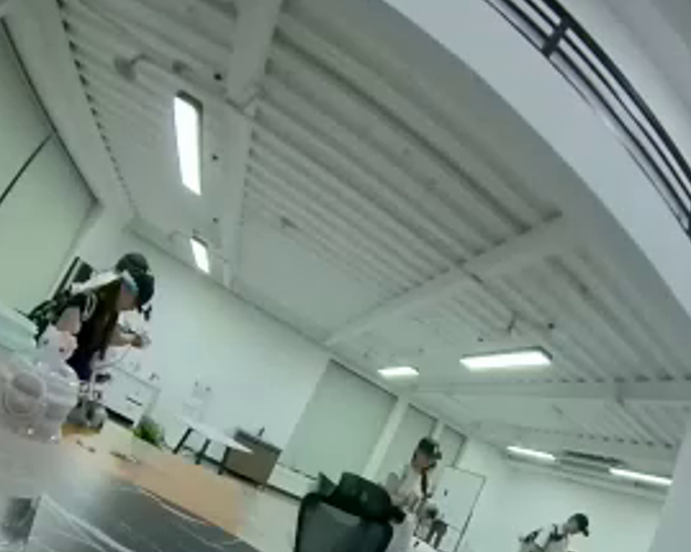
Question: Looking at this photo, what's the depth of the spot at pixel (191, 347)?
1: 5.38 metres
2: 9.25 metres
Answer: 1

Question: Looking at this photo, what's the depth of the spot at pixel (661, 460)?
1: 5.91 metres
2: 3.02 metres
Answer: 2

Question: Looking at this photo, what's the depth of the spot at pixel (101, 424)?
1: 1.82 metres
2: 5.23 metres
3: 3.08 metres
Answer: 1

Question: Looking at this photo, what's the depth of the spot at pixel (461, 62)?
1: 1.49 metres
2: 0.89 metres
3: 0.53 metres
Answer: 1

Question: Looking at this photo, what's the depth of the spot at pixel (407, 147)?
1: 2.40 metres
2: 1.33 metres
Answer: 1

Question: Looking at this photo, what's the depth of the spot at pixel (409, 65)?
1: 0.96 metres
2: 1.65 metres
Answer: 2

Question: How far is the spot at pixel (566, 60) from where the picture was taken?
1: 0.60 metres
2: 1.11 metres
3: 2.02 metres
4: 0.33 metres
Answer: 3

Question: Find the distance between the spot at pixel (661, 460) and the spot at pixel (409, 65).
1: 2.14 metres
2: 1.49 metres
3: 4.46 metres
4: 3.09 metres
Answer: 3

